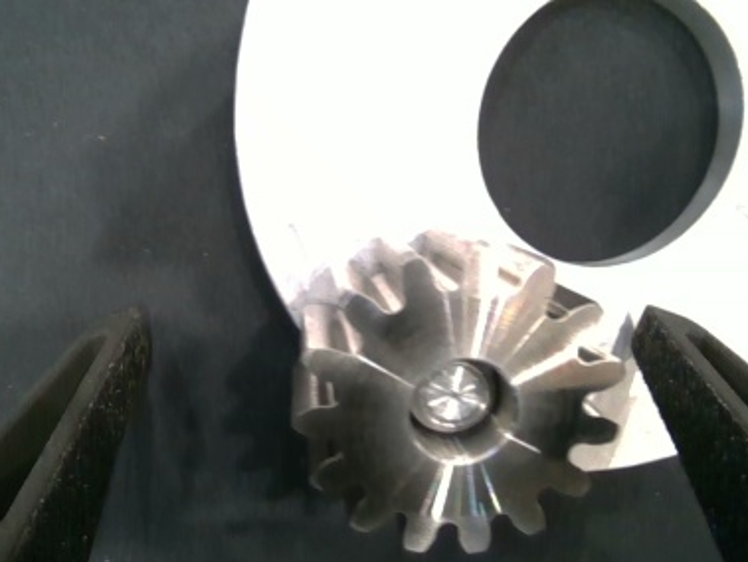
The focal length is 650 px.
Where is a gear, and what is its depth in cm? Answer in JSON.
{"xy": [448, 369], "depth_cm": 9.9}
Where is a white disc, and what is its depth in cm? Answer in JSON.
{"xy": [365, 72], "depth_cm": 11.4}
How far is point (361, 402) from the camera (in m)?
0.099
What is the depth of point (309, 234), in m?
0.120
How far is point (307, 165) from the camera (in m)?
0.117
